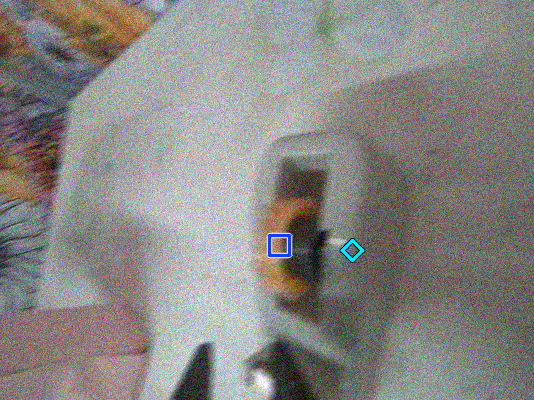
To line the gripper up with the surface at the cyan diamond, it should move forty-one millimetres right and thirty-eight millimetres up.
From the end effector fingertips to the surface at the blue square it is forty-three millimetres.
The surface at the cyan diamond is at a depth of eighty-seven millimetres.
